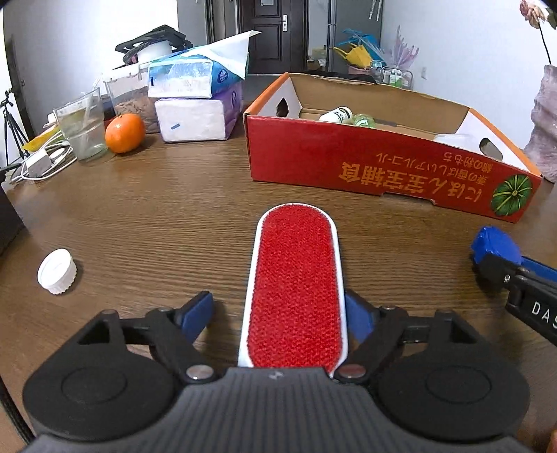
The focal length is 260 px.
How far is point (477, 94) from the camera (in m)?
0.80
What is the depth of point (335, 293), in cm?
13.6
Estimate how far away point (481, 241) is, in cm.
16.0
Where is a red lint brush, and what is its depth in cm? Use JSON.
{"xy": [296, 289], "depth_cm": 13.7}
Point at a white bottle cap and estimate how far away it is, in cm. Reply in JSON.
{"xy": [56, 271], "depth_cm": 15.6}
